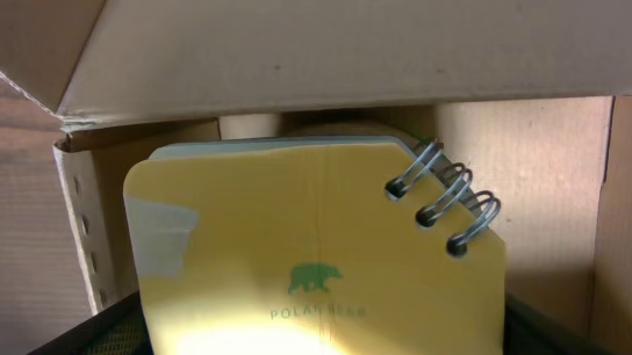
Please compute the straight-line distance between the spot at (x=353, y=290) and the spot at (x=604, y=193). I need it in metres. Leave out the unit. 0.16
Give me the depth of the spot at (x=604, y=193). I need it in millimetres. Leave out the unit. 174
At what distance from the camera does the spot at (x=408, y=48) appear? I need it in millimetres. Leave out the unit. 86
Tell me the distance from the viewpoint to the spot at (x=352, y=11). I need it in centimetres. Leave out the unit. 9
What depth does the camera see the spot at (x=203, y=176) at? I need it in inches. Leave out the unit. 3
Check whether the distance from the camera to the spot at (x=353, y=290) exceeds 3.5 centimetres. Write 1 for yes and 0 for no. 1
